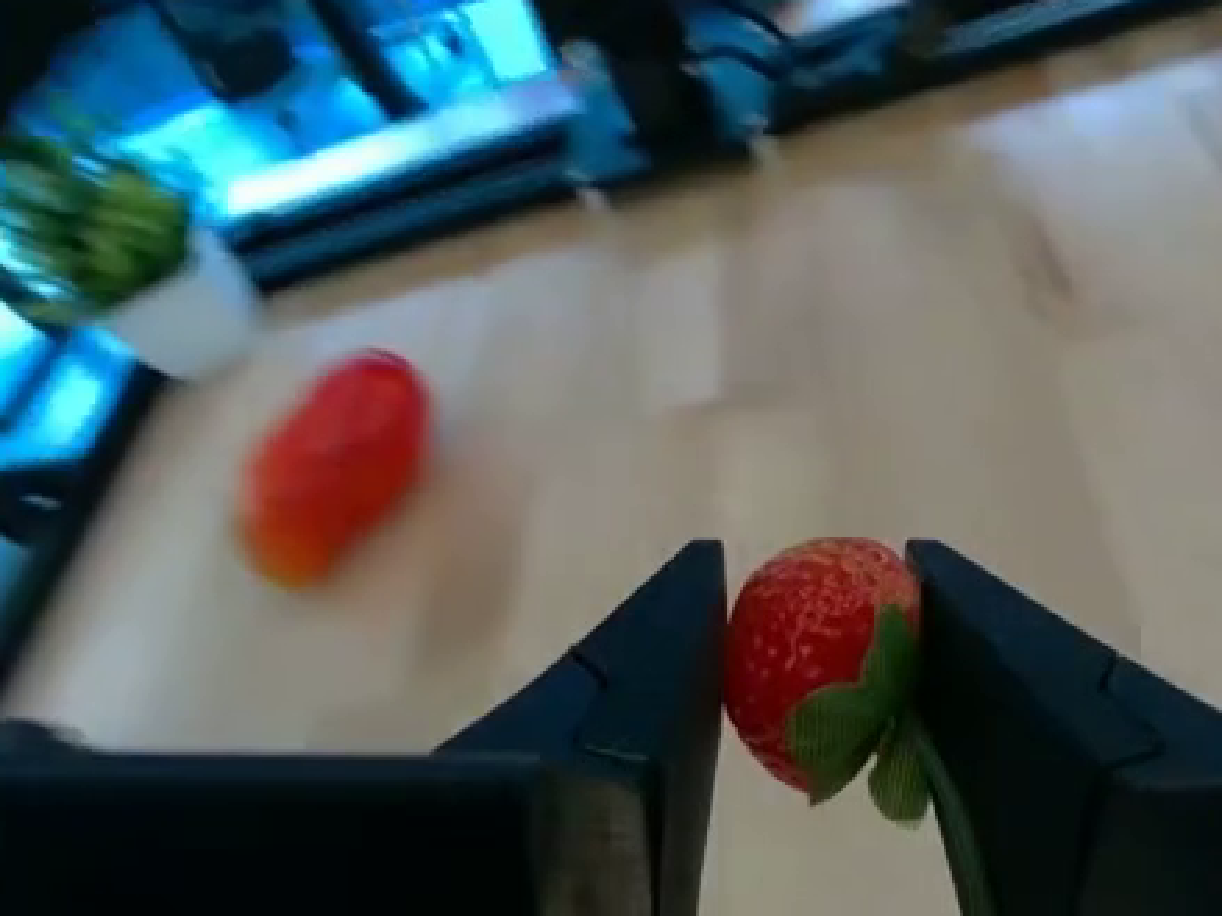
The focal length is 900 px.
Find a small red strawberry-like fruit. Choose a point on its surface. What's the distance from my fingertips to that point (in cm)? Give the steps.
Where the fingertips would meet: at (809, 582), depth: about 11.0 cm
Small red strawberry-like fruit: at (814, 594), depth: about 9.3 cm
Ahead = object depth - fingertip depth = 9.3 - 11.0 = -1.7 cm
Right of the fingertips: about -0.1 cm
Down from the fingertips: about -0.1 cm
Straight-line distance = sqrt(ahead^2 + right^2 + down^2) = sqrt((-1.7)^2 + (-0.1)^2 + (-0.1)^2) = 1.7 cm
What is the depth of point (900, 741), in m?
0.096
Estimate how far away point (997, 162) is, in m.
0.451
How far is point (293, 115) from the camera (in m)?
3.073
